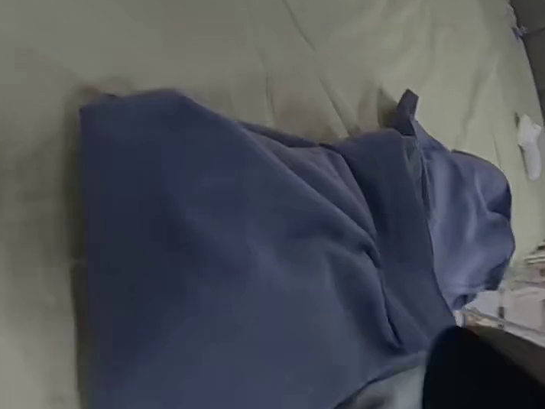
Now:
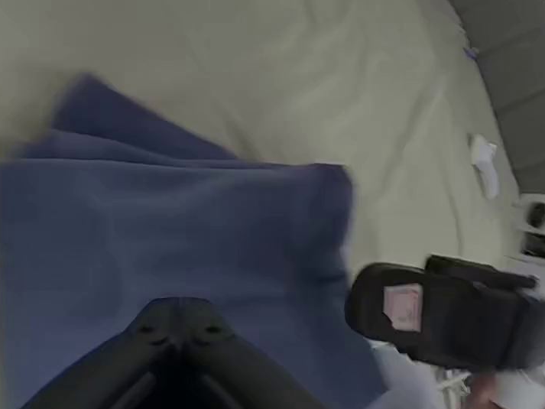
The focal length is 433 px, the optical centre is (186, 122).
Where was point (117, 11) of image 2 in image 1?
out of view
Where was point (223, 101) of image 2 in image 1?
[327, 72]
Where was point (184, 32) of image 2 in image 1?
[290, 0]
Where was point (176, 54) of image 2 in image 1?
[285, 22]
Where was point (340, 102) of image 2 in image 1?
[417, 78]
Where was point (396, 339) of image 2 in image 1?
moved
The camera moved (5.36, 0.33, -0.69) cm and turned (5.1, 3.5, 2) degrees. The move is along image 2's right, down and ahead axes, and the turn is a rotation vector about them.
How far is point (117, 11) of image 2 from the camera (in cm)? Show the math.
Match in image 1: out of view, so can't triangulate
Depth by eye ~ 27.2 cm
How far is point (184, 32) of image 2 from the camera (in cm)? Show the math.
Match in image 1: (290, 0)
Lens distortion: too large to triangulate
Depth by eye ~ 30.7 cm
